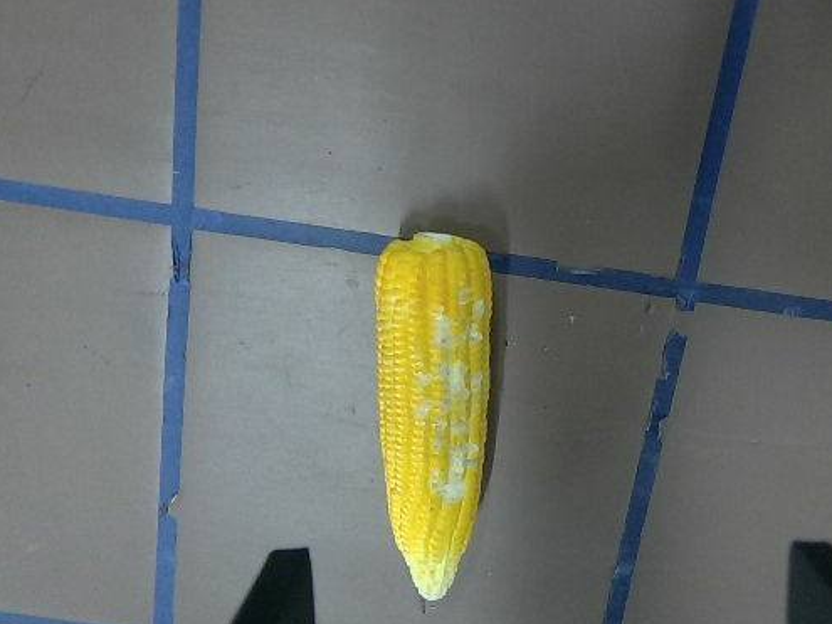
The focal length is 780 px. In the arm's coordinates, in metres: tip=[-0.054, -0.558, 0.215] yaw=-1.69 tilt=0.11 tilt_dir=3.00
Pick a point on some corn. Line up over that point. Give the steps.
Corn: at (432, 281)
Spot straight below the gripper: (513, 303)
Offset right in the picture ≈ -0.034 m
Offset up in the picture ≈ 0.022 m
Picture right, in the arm's axes = (cos(yaw), sin(yaw)) = (cos(-1.69), sin(-1.69)) = (-0.119, -0.993)
Picture up, in the arm's axes = (-sin(yaw), cos(yaw)) = (0.993, -0.119)
Move = offset right × picture right + offset up × picture up = -0.034 × (-0.119, -0.993) + 0.022 × (0.993, -0.119) = (0.026, 0.031) m
Goal = tip + move = (-0.054, -0.558) + (0.026, 0.031) = (-0.028, -0.527) m
Distance to move = √(0.026² + 0.031²) = 0.040 m
Lined up before moving (within 0.02 m)? 0.040 ≥ 0.02, so no
